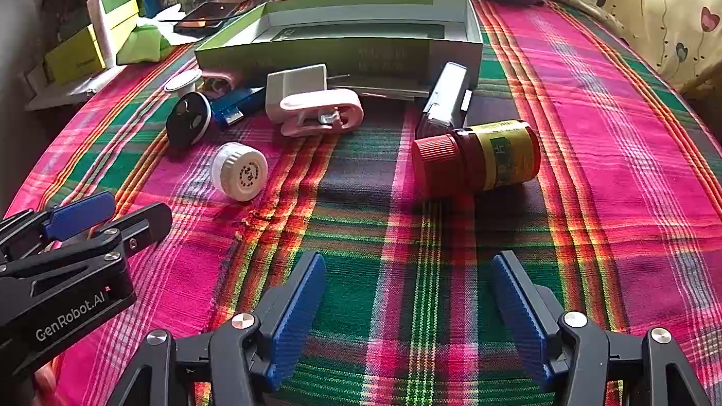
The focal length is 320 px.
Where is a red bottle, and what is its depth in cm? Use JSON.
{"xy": [489, 156], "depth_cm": 13.4}
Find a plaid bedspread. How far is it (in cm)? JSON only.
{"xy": [408, 395], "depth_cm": 9.0}
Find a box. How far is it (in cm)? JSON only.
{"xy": [383, 42], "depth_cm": 20.8}
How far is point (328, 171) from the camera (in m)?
0.166
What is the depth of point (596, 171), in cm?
16.4
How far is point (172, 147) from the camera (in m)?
0.185
